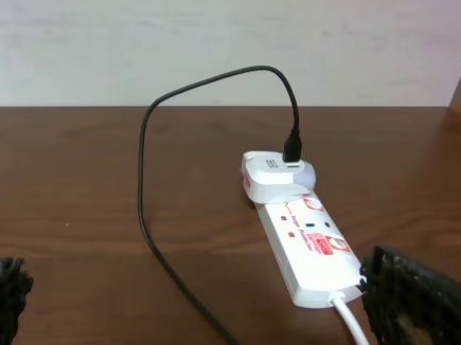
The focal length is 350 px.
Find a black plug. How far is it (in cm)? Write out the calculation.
Pixel: (291, 144)
Edge pixels: (290, 161), (295, 129)
Size in pixels = √((295 − 290)² + (161 − 129)²) = 32 px
Actual size ≈ 3.4 cm
Distance from the camera = focal length × actual size ÷ size in pixels = 350 × 3.4 ÷ 32 = 37.2 cm
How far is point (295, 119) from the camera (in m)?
0.332
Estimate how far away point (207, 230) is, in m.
0.346
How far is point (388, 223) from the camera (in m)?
0.362
